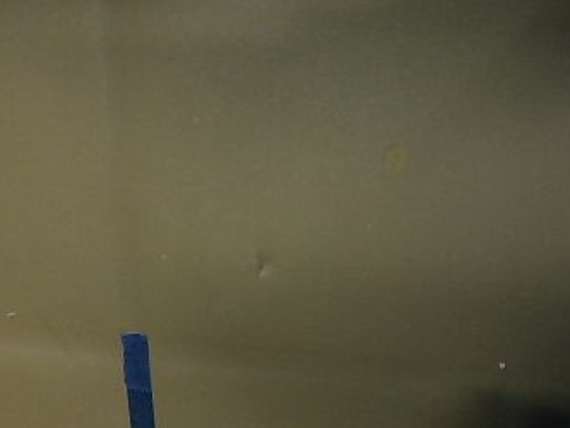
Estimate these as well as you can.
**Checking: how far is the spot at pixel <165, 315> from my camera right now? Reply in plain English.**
Maybe 26.8 cm.

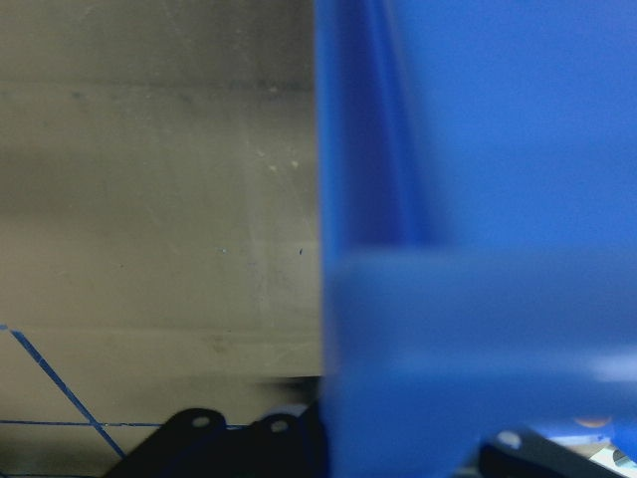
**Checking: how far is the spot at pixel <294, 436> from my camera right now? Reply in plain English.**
Maybe 11.0 cm.

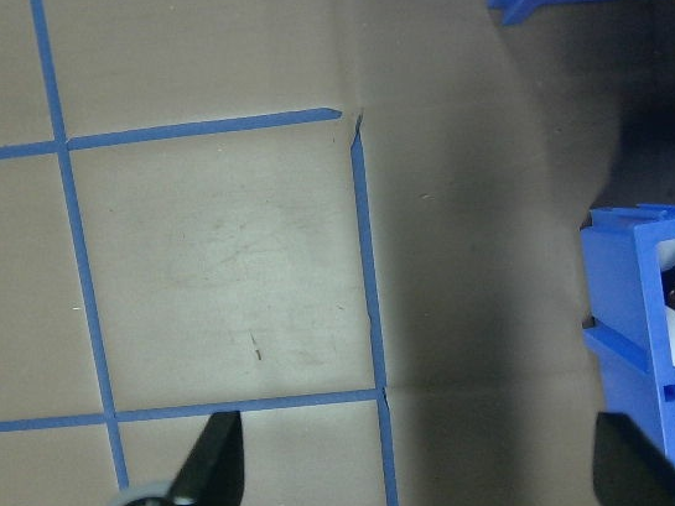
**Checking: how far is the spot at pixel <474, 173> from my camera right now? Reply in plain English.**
Maybe 45.6 cm.

